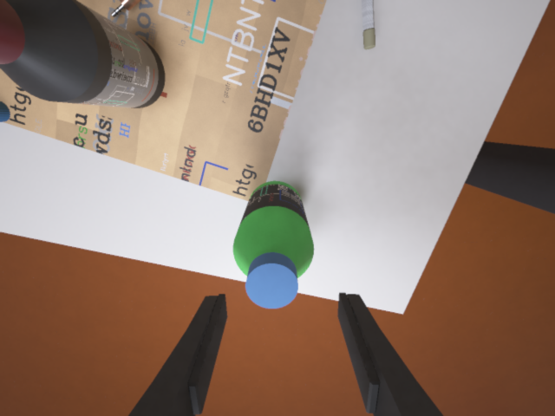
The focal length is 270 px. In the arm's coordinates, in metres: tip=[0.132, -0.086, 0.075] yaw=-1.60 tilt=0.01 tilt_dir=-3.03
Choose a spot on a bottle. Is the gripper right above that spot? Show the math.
Bottle: pixel (273, 244)
Where the gripper would land: (280, 213)
Error right in the picture ≈ -0.005 m
Error up in the picture ≈ -0.012 m
Picture right, in the arm's axes = (cos(yaw), sin(yaw)) = (cos(-1.60), sin(-1.60)) = (-0.029, -1.000)
Picture up, in the arm's axes = (-sin(yaw), cos(yaw)) = (1.000, -0.029)
Move = error right × picture right + error up × picture up = -0.005 × (-0.029, -1.000) + (-0.012) × (1.000, -0.029) = (-0.012, 0.005) m
Target = tip + move = (0.132, -0.086) + (-0.012, 0.005) = (0.120, -0.081) m
Distance to move = √((-0.012)² + 0.005²) = 0.013 m
Lined up (within 0.02 m)? 0.013 < 0.02, so yes
